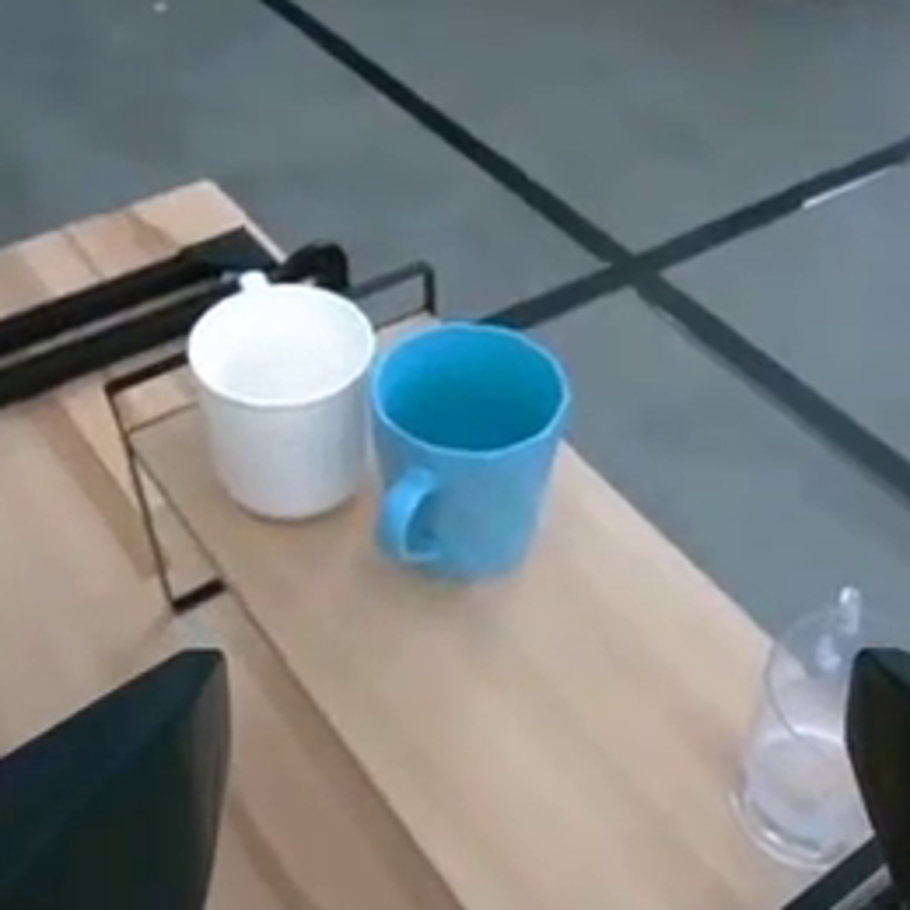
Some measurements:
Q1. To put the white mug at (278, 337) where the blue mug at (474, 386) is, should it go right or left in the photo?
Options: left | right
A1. right

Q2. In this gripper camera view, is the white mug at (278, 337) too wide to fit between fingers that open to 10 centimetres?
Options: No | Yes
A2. No

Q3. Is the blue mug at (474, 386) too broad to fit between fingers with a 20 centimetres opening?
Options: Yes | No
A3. No

